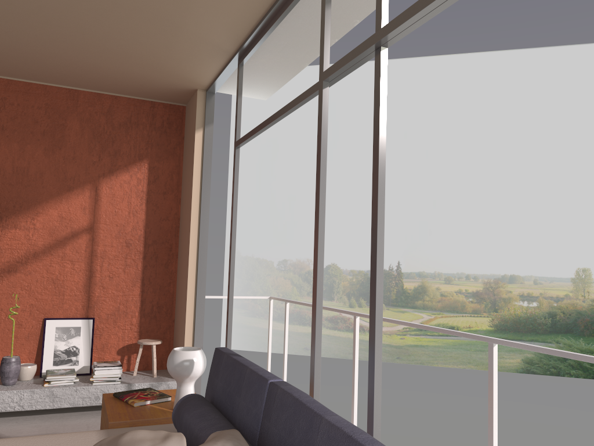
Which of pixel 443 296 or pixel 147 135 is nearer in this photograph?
pixel 147 135

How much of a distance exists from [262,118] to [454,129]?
27.6 feet

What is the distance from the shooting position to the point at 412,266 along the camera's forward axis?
20954 millimetres

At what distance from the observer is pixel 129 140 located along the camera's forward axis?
17.9 feet

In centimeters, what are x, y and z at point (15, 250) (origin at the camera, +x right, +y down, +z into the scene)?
(-272, 26, 498)

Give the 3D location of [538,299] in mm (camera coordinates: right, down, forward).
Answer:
(9159, 2899, 19548)

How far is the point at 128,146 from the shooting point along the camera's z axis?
17.9 ft

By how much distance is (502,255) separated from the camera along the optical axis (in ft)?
65.8

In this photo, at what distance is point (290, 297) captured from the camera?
2227cm

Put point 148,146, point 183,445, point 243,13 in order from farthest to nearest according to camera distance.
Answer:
point 148,146 → point 243,13 → point 183,445

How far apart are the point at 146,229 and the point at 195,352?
2.83 meters

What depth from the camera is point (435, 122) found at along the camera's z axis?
21.2m

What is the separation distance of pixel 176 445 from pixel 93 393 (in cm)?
332

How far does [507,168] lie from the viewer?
2029 centimetres

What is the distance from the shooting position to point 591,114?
772 inches

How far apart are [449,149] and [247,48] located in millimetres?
18167

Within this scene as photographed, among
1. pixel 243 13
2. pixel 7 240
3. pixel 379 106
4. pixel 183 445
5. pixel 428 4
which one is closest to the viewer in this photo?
pixel 183 445

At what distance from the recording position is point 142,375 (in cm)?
514

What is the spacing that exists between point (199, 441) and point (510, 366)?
2007 centimetres

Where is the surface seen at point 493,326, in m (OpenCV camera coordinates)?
(7.60, 4.01, 19.90)

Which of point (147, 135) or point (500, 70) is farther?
point (500, 70)

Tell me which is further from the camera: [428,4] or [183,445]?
[428,4]

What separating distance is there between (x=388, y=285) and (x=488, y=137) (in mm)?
7159
